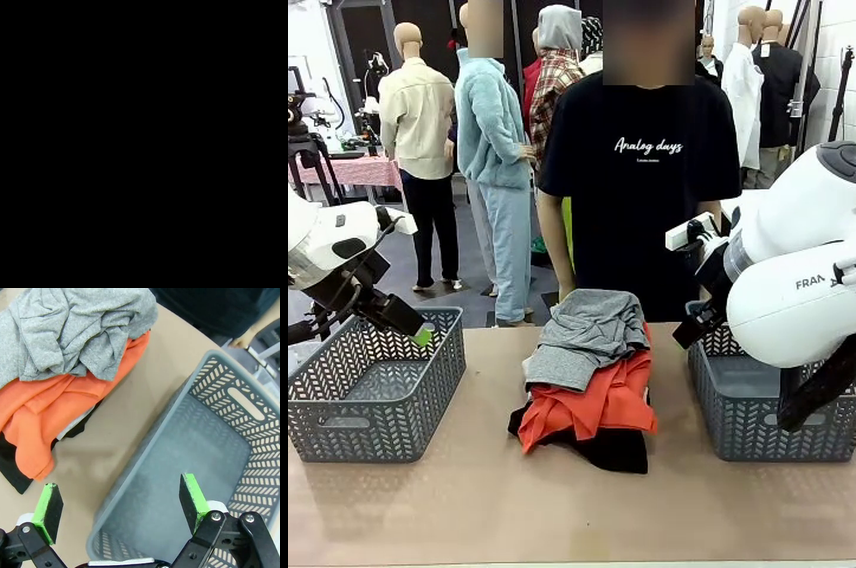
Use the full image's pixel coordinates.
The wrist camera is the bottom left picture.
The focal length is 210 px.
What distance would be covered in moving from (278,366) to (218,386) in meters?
2.012

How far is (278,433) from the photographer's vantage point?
0.319 meters

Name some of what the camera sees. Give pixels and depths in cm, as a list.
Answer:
- orange-red shirt [45,410]: 24.9 cm
- plain black garment [6,459]: 27.6 cm

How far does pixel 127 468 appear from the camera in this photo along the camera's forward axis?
0.270m

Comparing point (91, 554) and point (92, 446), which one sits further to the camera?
point (92, 446)

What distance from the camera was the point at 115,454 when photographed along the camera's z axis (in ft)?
1.102

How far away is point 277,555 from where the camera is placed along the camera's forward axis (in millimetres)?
66

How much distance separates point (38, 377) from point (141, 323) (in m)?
0.140

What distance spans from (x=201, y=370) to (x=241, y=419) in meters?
0.122

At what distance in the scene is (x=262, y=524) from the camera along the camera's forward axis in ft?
0.281

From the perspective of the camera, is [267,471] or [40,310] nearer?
[40,310]

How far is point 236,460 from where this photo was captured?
38.5cm

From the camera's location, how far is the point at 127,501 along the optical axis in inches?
12.67

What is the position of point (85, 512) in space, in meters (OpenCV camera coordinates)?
(-0.084, 0.131, 0.306)

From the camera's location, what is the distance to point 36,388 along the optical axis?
234mm

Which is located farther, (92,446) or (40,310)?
(92,446)

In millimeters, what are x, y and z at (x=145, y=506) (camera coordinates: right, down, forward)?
(10, 126, 327)

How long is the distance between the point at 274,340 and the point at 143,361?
197.6 centimetres
